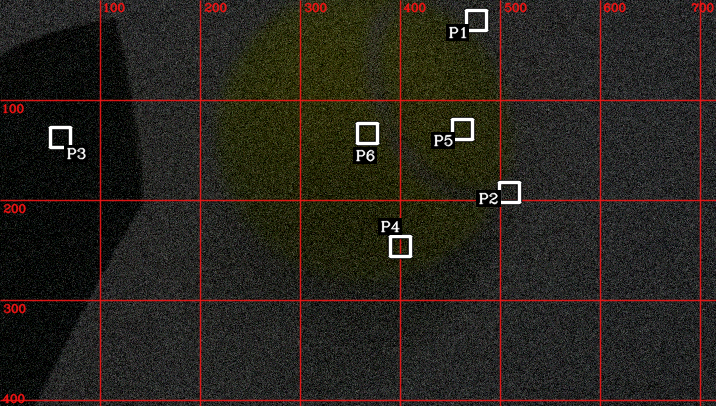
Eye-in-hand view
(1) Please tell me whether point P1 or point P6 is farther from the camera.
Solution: point P1
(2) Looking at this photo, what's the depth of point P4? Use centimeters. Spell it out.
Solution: sixteen centimetres
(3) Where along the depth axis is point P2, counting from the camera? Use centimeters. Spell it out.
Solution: twenty-two centimetres
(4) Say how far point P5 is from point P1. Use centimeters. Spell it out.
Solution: nine centimetres
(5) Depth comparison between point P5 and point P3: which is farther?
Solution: point P5
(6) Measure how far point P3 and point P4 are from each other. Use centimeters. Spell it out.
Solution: nine centimetres
